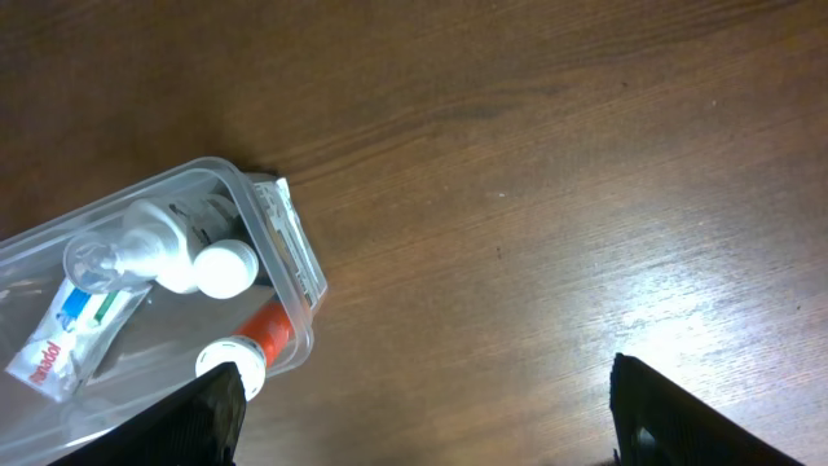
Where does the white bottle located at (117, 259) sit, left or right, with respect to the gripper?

left

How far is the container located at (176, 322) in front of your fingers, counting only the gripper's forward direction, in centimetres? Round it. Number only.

22

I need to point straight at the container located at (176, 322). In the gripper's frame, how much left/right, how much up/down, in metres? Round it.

left 0.20, then down 0.15

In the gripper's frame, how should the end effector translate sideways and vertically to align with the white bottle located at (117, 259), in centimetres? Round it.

left 15, then down 3

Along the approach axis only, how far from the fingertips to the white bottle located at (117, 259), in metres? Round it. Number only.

0.12

